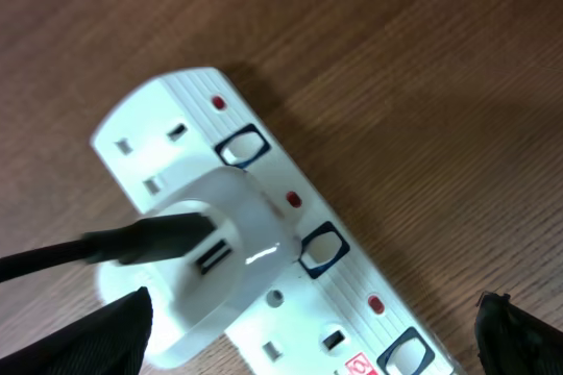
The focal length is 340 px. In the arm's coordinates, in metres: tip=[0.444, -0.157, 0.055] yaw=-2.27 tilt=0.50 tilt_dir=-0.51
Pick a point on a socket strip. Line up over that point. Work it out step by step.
Socket strip: at (331, 323)
Going straight down, the gripper lands at: (325, 280)
Gap right in the picture: about 0.003 m
Gap up in the picture: about -0.016 m
Picture right, in the arm's axes = (cos(yaw), sin(yaw)) = (cos(-2.27), sin(-2.27)) = (-0.644, -0.765)
Picture up, in the arm's axes = (-sin(yaw), cos(yaw)) = (0.765, -0.644)
Move = gap right * picture right + gap up * picture up = 0.003 * (-0.644, -0.765) + (-0.016) * (0.765, -0.644) = (-0.014, 0.008) m
New position = tip + move = (0.444, -0.157) + (-0.014, 0.008) = (0.430, -0.149) m
Distance to move = sqrt((-0.014)^2 + 0.008^2) = 0.016 m
Lined up to begin with (within 0.02 m)? 0.016 < 0.02, so yes
